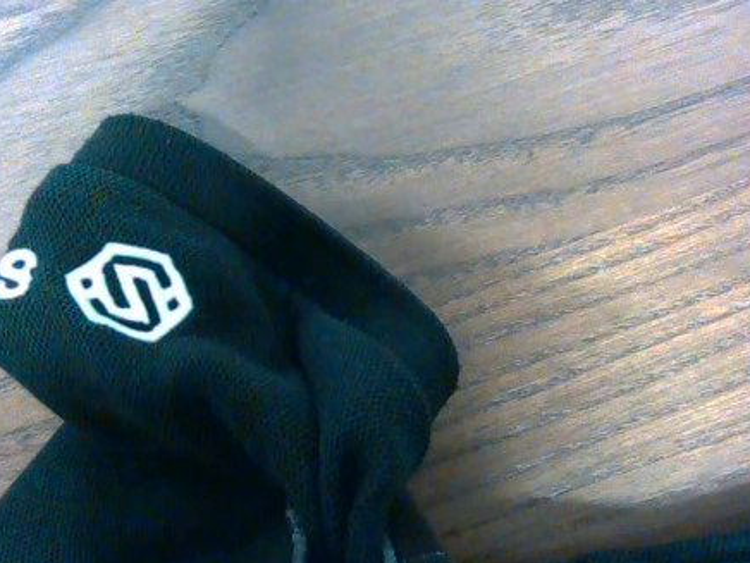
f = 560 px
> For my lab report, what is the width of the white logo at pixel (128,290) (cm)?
My estimate is 1.7 centimetres.
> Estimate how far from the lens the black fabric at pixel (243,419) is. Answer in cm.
I'd say 9.7 centimetres.
